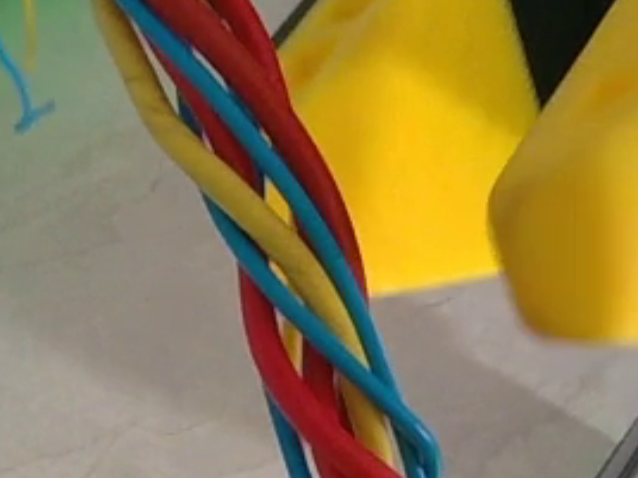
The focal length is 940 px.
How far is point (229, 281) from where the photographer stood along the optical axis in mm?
427

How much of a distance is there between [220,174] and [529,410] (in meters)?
0.396

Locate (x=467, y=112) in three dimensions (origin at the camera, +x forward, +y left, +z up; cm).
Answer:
(12.8, -2.0, 1.7)

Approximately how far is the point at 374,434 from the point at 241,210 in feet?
0.073

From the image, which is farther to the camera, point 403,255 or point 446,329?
point 446,329

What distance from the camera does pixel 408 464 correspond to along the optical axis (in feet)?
0.274

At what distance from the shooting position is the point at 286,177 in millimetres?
80

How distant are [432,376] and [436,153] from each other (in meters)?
0.326

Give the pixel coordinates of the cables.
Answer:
(339,362)

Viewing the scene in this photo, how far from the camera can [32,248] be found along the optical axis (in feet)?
1.309

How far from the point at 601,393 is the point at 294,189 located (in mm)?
431

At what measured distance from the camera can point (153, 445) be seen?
366 millimetres

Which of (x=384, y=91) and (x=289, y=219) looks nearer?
(x=289, y=219)

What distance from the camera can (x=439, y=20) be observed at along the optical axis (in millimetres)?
125

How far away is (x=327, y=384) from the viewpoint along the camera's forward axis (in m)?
0.081

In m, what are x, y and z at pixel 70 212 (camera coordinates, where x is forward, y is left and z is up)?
(0.416, 0.106, 0.010)

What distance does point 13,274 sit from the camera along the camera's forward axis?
0.388 m

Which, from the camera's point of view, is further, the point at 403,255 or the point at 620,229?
the point at 403,255
